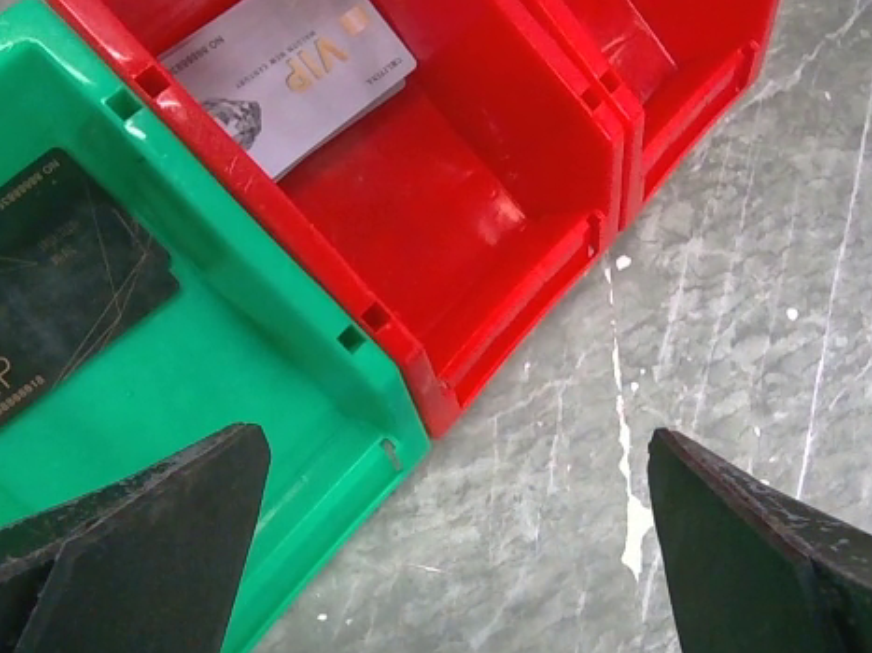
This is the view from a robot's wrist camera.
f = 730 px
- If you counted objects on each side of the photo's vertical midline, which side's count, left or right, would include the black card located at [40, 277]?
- left
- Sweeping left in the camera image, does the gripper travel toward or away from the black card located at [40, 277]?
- toward
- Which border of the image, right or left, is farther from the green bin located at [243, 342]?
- right
